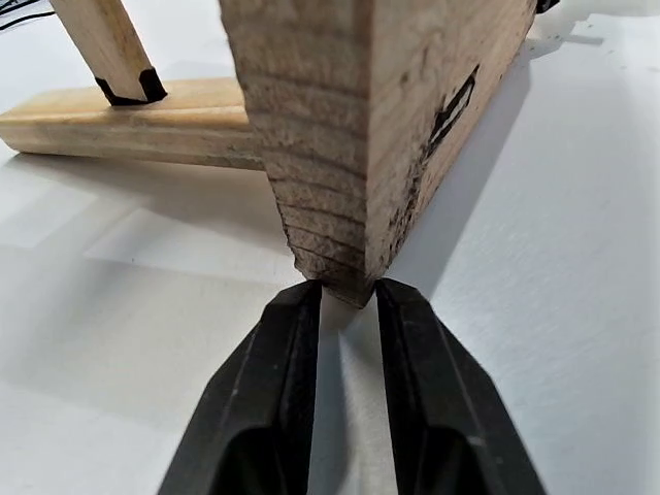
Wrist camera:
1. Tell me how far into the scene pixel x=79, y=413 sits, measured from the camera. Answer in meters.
0.097 meters
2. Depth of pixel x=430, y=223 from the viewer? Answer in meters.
0.126 meters
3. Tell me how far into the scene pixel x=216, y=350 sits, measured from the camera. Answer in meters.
0.104 meters
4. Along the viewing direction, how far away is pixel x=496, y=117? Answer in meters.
0.169 meters
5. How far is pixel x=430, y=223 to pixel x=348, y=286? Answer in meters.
0.054 meters
